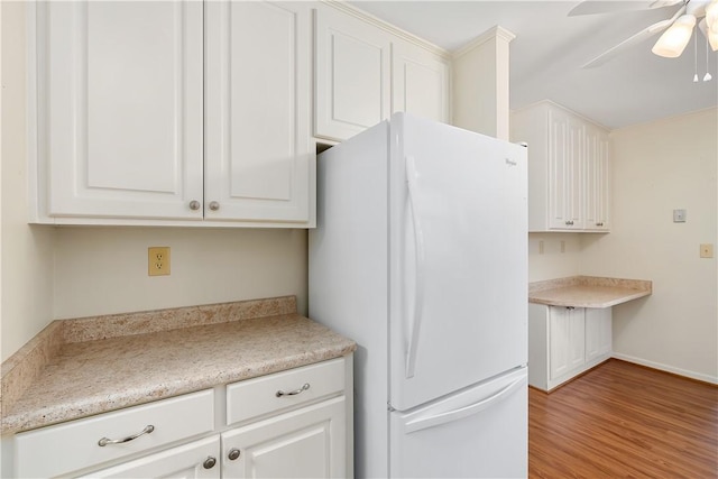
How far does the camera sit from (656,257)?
10.7 feet

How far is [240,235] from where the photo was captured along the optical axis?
1611mm

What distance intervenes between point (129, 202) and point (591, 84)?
3.03m

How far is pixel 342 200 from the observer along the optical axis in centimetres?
137

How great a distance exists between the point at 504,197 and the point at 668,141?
3.11 m

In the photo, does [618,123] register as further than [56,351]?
Yes

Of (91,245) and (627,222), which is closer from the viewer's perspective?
(91,245)

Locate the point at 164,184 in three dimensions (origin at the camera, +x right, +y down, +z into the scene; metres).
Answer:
(-0.69, -0.19, 1.14)

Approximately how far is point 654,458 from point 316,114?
2778 mm

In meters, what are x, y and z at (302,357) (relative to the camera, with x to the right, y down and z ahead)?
(-0.20, 0.41, 1.12)

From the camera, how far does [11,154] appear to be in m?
0.87

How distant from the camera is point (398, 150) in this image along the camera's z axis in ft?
3.59

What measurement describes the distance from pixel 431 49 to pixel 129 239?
1814 millimetres

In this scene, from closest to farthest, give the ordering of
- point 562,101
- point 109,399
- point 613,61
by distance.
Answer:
point 109,399 < point 613,61 < point 562,101

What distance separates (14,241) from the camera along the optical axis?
888mm

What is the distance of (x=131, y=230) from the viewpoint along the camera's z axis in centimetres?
137

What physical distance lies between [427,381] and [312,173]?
98cm

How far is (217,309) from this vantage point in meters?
1.53

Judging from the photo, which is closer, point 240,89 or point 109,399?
point 109,399

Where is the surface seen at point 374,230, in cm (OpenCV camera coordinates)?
(6, -3, 120)

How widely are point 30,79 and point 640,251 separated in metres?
4.63

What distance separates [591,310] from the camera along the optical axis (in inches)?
126

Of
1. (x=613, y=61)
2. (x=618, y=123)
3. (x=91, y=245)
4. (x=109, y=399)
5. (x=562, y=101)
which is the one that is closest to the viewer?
(x=109, y=399)
